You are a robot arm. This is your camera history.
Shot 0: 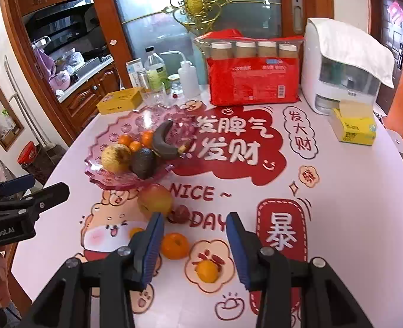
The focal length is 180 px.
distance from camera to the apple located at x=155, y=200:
288 millimetres
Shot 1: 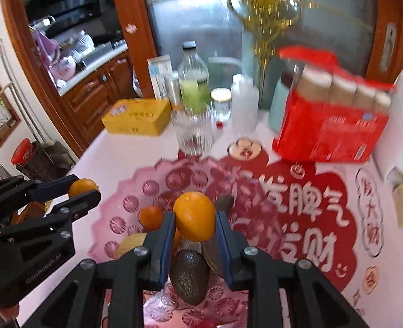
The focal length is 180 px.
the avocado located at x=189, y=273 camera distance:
199 millimetres
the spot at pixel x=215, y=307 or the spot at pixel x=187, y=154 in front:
the spot at pixel x=215, y=307
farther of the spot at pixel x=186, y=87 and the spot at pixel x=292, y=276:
the spot at pixel x=186, y=87
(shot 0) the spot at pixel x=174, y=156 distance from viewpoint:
358 millimetres
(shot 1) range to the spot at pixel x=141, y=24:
372 millimetres
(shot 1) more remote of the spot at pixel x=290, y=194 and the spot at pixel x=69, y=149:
the spot at pixel x=69, y=149
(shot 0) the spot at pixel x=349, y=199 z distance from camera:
284 millimetres
